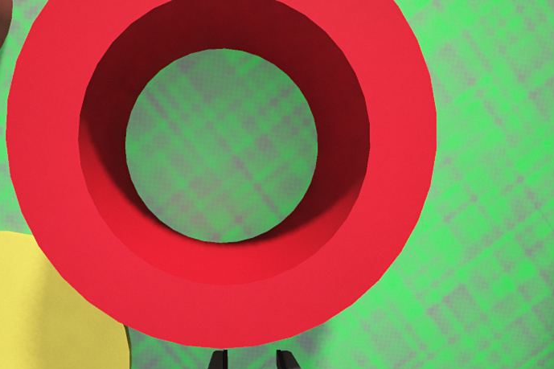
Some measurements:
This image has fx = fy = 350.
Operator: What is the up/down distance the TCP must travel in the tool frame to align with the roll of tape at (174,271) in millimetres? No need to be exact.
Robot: 38 up
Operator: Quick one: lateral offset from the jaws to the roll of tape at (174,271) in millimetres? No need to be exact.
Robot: 23 to the left
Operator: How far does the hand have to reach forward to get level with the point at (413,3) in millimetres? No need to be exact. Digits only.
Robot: 27
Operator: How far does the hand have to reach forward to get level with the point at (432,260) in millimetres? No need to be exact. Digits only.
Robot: 27
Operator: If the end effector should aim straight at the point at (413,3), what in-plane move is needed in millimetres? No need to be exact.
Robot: 64 to the right, 128 up
